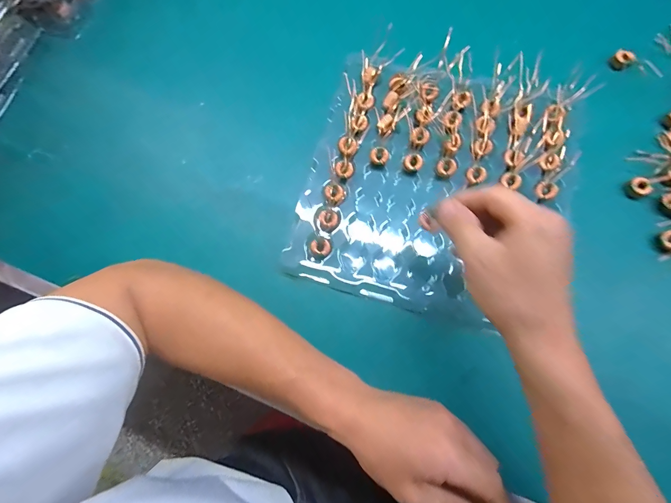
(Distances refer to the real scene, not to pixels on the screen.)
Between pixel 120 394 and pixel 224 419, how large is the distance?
2.941 ft

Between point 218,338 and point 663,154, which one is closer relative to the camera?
point 218,338

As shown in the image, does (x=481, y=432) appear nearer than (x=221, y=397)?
Yes

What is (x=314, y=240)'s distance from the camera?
1.094 feet

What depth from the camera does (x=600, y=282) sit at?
1.129 ft

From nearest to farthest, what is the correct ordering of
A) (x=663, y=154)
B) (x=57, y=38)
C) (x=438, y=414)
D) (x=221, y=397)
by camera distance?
(x=438, y=414) < (x=663, y=154) < (x=57, y=38) < (x=221, y=397)

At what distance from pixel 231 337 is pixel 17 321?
139 mm

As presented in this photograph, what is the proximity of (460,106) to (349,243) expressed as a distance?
0.210 m

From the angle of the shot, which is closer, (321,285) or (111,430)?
(111,430)

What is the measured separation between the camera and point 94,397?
20.5 cm

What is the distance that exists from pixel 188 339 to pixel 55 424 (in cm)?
9.5

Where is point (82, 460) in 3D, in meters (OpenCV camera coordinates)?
(-0.164, 0.136, 0.201)

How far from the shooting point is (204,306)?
271 mm

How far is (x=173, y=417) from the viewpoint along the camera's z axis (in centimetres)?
95.3

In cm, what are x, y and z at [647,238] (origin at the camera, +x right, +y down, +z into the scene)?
(33.2, -1.5, 32.7)

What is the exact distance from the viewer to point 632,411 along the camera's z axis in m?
0.297

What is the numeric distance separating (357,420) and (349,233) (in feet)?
0.595

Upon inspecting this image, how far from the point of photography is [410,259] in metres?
0.334

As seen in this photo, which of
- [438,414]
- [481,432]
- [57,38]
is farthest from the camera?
[57,38]

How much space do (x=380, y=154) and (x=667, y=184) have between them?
0.304m

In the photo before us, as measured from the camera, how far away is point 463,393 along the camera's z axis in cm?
30.8

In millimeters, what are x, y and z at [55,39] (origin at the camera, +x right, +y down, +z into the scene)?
(-401, -304, 442)

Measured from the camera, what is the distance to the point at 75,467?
198 mm
